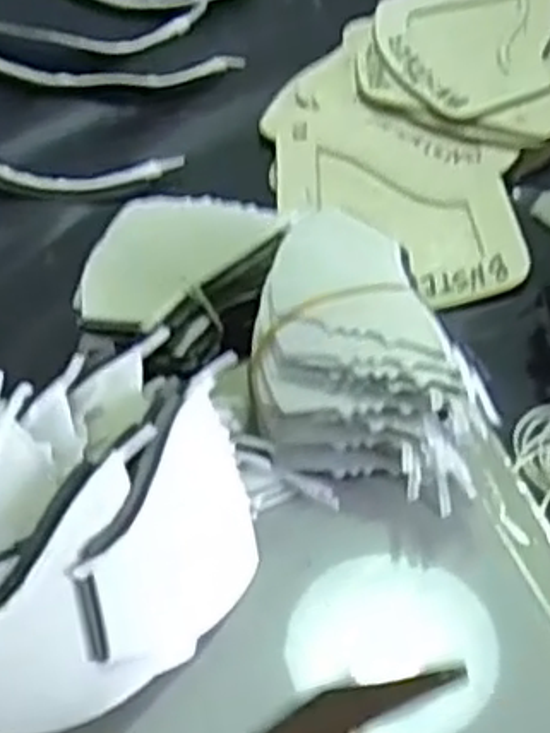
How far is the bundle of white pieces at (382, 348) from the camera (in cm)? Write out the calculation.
Edges: (333, 209), (333, 482)
True size ≈ 10.8 cm
Size in pixels = 482 - 209 = 273 px
Focal length ≈ 1030 px
Depth = focal length · true size / size in pixels = 1030 · 10.8 / 273 = 40.7 cm
